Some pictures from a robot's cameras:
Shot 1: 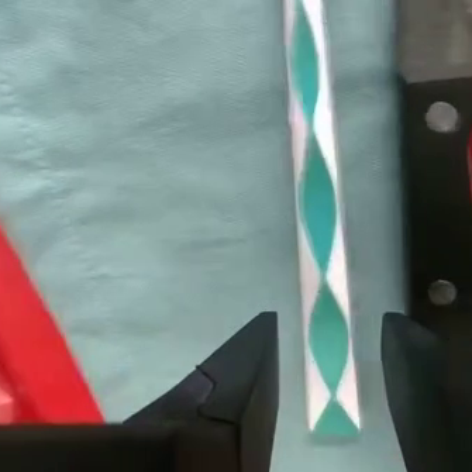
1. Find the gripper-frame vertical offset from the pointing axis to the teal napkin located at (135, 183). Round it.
3 cm up.
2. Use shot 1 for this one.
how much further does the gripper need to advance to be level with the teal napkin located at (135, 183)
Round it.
~2 cm.
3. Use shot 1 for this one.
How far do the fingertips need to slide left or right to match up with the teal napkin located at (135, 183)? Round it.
5 cm to the left.
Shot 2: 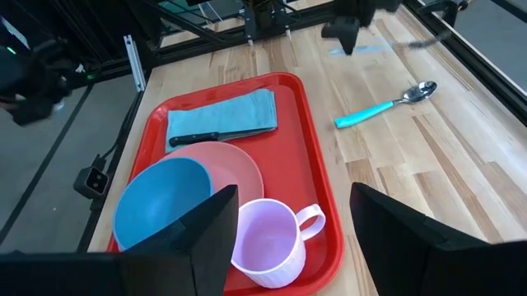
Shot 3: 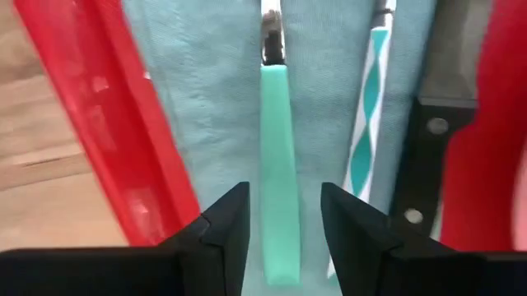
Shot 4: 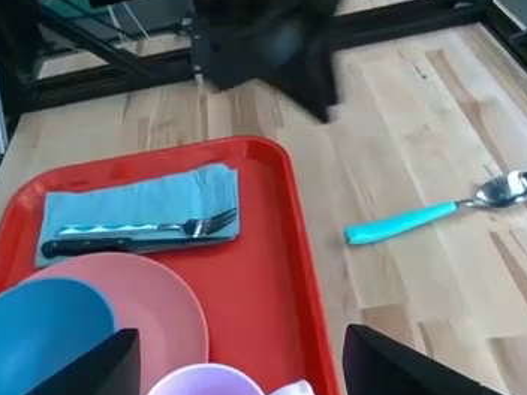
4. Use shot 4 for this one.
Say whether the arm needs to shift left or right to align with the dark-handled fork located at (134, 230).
Left.
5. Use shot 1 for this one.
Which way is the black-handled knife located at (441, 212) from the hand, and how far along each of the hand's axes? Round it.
2 cm to the right, 3 cm up, 1 cm forward.
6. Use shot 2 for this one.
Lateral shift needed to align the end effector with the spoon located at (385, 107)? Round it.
20 cm to the right.
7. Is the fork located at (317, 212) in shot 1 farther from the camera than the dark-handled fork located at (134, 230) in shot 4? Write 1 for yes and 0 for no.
0
